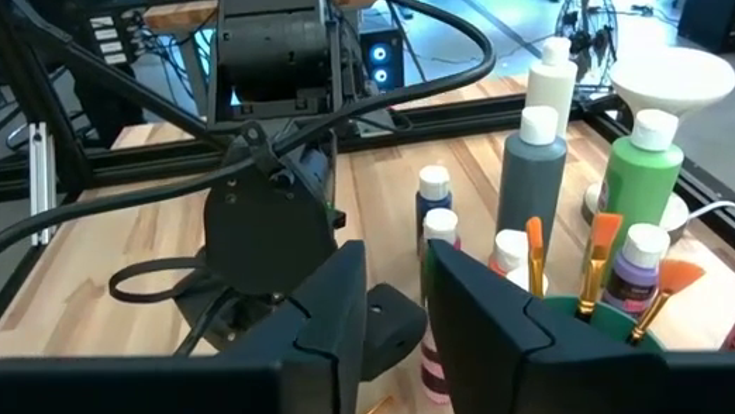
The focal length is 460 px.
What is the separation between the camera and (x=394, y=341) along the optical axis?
280 mm

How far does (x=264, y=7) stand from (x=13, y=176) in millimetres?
591

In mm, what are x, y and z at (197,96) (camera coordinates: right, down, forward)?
(-605, -394, 1604)

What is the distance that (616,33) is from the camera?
2.330 metres

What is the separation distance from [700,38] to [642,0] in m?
0.846

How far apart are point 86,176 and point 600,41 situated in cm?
243.6

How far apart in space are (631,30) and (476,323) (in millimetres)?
3782

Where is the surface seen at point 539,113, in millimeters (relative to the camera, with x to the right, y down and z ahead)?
(136, -74, 361)

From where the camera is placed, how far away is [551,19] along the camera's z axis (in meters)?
3.423

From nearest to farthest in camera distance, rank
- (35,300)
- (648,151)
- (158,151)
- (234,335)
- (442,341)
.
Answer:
1. (442,341)
2. (234,335)
3. (648,151)
4. (35,300)
5. (158,151)

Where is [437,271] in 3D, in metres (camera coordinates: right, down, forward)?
(0.014, 0.013, 0.097)

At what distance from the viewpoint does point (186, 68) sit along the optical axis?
1.533m

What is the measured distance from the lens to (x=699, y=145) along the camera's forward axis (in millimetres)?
2037

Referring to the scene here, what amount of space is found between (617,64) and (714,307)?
22.8cm

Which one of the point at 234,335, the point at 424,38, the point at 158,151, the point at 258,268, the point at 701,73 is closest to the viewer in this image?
the point at 258,268

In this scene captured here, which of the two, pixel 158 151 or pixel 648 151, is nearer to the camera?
pixel 648 151

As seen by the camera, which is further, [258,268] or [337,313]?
[258,268]

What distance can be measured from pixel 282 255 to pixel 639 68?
36.4 cm

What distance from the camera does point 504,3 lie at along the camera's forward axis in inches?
152.04

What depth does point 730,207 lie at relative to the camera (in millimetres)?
470

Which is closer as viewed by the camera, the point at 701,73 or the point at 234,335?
the point at 234,335

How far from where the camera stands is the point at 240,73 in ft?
0.809

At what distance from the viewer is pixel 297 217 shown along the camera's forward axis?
0.671 ft
